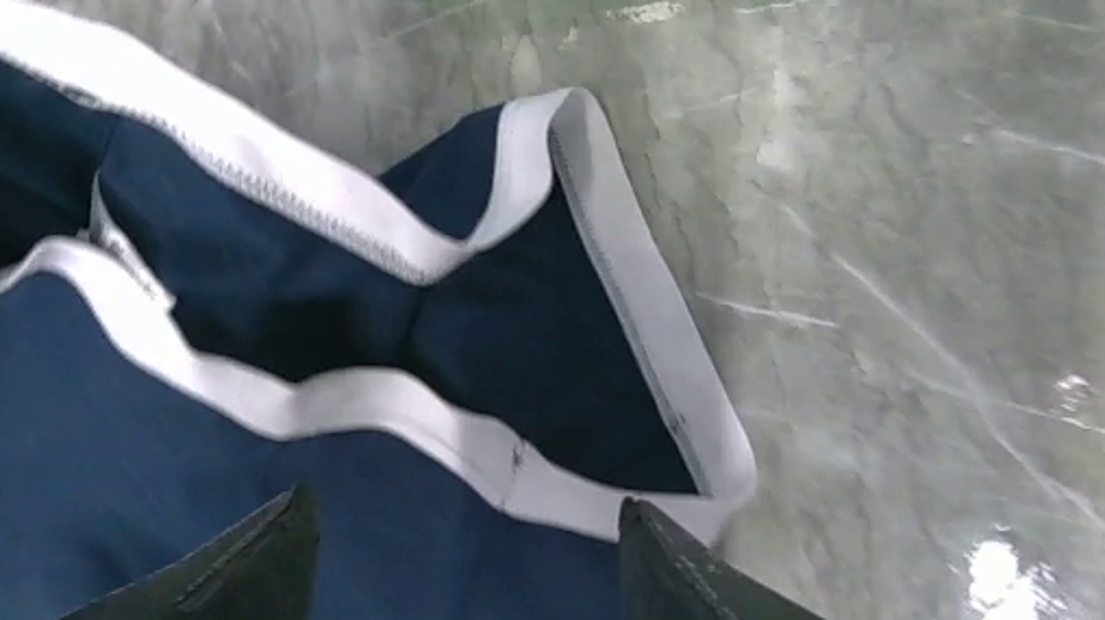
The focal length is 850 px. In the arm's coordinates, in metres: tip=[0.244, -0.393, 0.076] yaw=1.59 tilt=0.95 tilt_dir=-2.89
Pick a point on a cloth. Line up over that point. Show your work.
Cloth: pixel (68, 516)
Where the gripper would land: (547, 496)
Offset right in the image ~ -0.125 m
Offset up in the image ~ -0.008 m
Image right, in the arm's axes = (cos(yaw), sin(yaw)) = (cos(1.59), sin(1.59)) = (-0.019, 1.000)
Image up, in the arm's axes = (-sin(yaw), cos(yaw)) = (-1.000, -0.019)
Move = offset right * image right + offset up * image up = -0.125 * (-0.019, 1.000) + (-0.008) * (-1.000, -0.019) = (0.010, -0.125) m
Target = tip + move = (0.244, -0.393) + (0.010, -0.125) = (0.254, -0.518) m
Length of the move = sqrt(0.010**2 + (-0.125)**2) = 0.125 m
Already lined up (within 0.02 m)? 0.125 >= 0.02, so no
